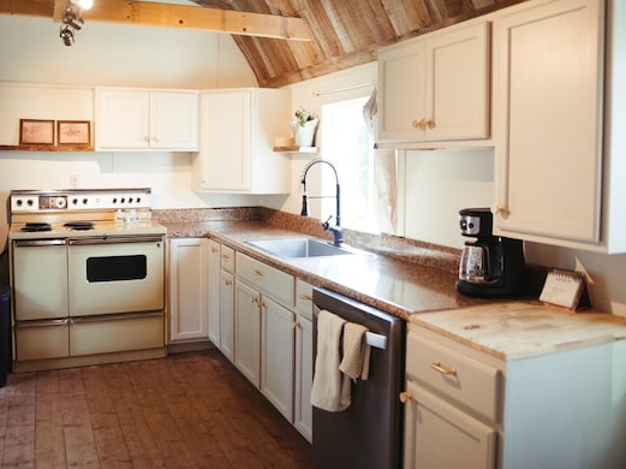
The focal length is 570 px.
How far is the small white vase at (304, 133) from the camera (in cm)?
418.4
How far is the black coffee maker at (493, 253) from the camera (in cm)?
234.8
